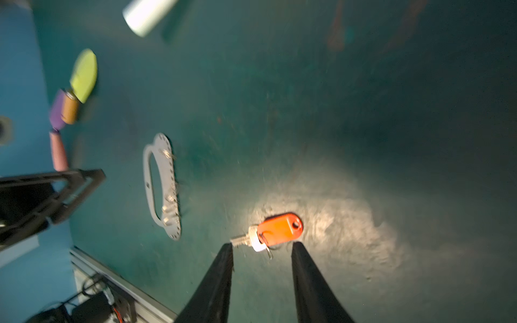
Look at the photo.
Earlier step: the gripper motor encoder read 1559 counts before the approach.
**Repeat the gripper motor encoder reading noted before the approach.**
1559 counts

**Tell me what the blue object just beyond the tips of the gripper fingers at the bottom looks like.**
The object there is orange rather than blue, with a pale, narrow part at one end.

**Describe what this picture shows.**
A dark, worn tabletop holds a small orange item with a pale, narrow end near black gripper fingers, with a grey tool-like object with an oval opening, a white cylinder and some colourful items off to the left.

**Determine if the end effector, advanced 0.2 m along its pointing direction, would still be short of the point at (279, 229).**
no

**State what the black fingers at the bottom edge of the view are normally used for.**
They are used to grasp and hold objects.

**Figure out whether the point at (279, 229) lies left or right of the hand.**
right

